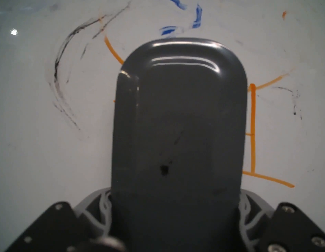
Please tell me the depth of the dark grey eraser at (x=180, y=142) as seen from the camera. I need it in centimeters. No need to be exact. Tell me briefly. Depth: 8 cm.
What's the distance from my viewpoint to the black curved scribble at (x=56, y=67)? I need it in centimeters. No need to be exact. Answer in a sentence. It's 10 cm away.
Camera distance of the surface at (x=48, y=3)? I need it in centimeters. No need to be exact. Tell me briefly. Looks like 10 cm.
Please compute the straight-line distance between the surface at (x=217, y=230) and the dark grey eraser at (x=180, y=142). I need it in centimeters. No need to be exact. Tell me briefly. About 5 cm.
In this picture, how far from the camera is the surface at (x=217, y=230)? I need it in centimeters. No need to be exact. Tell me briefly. Depth: 8 cm.
